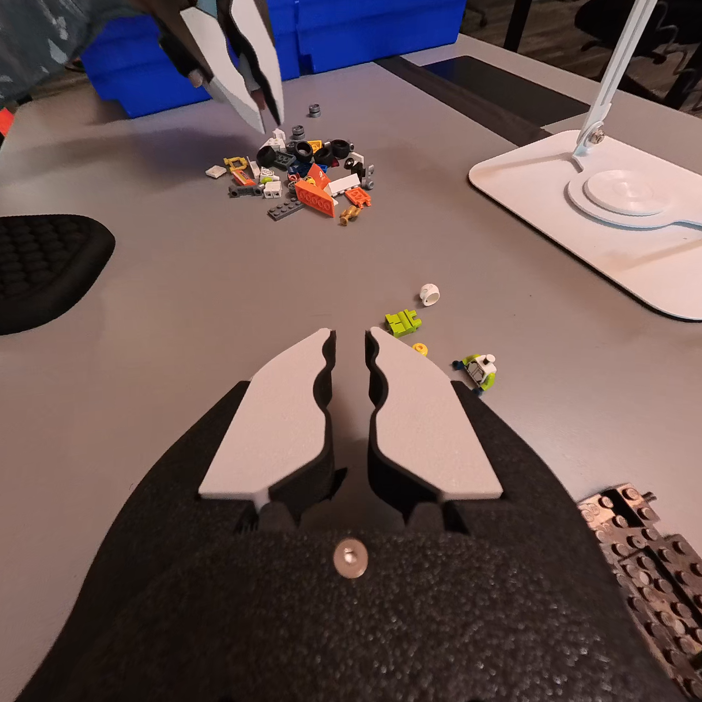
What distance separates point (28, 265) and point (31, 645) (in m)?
0.249

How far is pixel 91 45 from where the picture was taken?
35.4 cm

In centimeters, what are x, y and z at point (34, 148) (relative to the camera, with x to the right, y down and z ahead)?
(-42.3, -26.9, 39.3)

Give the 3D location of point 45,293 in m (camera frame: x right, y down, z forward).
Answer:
(-0.226, -0.043, 0.218)

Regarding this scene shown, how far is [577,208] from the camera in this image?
0.823ft

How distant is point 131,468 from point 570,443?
0.238 metres

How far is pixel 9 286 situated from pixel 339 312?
0.247 m

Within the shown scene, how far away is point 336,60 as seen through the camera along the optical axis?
1.551 ft

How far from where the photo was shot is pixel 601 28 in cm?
142.2

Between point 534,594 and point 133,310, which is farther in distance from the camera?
point 133,310

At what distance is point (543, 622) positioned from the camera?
0.140ft

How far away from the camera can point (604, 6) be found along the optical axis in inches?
54.76

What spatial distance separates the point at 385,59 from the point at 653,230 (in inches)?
20.03

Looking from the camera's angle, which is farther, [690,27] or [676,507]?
[690,27]

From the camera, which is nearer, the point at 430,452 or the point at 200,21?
the point at 430,452

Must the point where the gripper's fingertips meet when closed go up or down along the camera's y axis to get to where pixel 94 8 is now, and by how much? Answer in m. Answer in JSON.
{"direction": "up", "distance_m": 0.297}

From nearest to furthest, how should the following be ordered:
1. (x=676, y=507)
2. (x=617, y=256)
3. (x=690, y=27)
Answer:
(x=676, y=507)
(x=617, y=256)
(x=690, y=27)

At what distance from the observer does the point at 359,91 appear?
427 mm

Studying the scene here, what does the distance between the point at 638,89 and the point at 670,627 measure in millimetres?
2633

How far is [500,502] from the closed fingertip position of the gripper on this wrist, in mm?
97

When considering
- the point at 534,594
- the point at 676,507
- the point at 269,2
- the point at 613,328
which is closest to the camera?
the point at 534,594

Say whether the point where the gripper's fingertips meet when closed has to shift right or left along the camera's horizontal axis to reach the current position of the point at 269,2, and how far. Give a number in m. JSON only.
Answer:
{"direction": "left", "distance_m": 0.109}

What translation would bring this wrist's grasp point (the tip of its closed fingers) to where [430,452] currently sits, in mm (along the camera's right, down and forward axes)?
(19, 33, -72)

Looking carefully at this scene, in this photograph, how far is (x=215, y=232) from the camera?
0.891 ft

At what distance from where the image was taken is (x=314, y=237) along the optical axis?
259 mm

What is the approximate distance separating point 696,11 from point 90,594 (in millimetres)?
2060

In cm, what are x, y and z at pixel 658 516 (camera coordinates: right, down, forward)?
(14.2, 7.6, 13.6)
